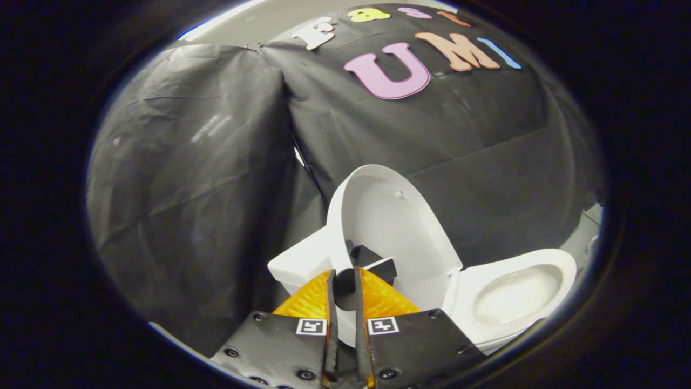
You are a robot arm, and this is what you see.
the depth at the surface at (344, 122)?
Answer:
around 611 millimeters
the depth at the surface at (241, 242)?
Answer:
around 378 millimeters
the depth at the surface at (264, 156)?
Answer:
around 484 millimeters
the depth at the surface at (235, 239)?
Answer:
around 366 millimeters
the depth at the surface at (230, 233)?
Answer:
around 358 millimeters
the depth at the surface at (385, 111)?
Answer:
around 557 millimeters
